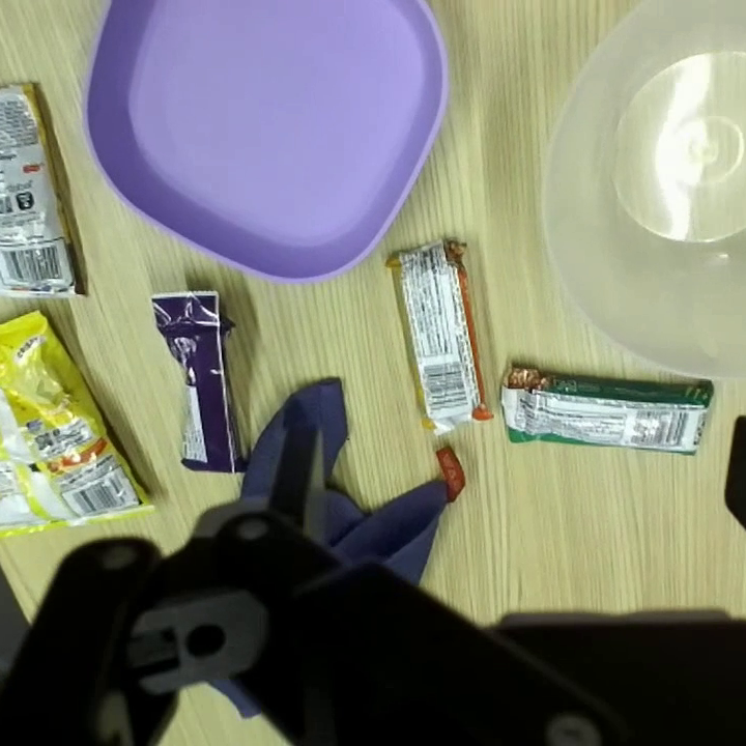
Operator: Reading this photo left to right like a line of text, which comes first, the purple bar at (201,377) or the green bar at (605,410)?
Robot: the purple bar
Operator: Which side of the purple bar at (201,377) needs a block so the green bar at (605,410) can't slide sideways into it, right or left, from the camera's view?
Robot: right
